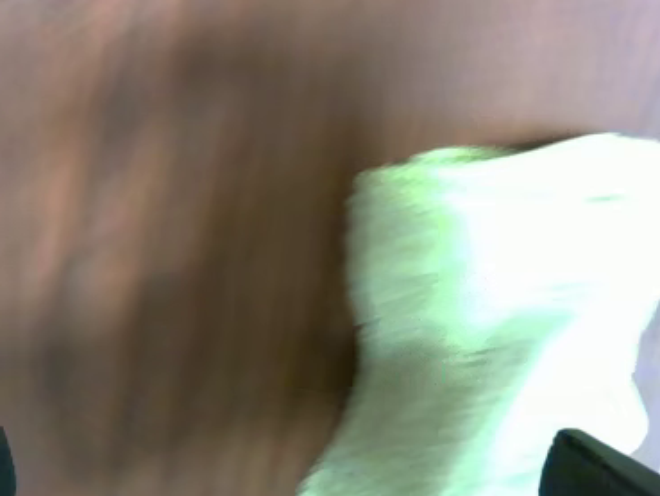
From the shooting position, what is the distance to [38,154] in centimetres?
10.4

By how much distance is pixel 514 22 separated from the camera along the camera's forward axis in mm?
164

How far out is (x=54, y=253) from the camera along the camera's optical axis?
11.2cm

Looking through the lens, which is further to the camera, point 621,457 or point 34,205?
point 34,205

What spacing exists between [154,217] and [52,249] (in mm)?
22

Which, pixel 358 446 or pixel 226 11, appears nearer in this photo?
pixel 226 11

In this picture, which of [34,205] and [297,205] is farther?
[297,205]

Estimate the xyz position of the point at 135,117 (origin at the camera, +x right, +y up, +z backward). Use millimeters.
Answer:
(-39, 26, -112)

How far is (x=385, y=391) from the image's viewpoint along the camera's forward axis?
178 mm

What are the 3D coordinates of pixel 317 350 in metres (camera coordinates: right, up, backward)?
(-0.004, -0.029, -0.164)

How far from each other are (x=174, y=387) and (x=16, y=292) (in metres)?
0.046

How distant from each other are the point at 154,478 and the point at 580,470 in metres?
0.106

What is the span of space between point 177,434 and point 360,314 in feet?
0.198

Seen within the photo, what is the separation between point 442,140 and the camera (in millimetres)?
164

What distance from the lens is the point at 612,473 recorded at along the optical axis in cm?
7.9

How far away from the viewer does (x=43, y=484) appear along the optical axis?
5.07 inches

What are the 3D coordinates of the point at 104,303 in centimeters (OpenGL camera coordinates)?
(-4.9, -1.2, -12.2)

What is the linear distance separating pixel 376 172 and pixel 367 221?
0.013 meters

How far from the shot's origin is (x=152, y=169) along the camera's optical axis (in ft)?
0.387

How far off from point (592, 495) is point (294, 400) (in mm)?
96

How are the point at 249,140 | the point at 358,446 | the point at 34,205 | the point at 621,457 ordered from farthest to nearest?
the point at 358,446 → the point at 249,140 → the point at 34,205 → the point at 621,457

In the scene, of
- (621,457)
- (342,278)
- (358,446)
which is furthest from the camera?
(358,446)

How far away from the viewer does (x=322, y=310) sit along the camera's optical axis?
0.526ft
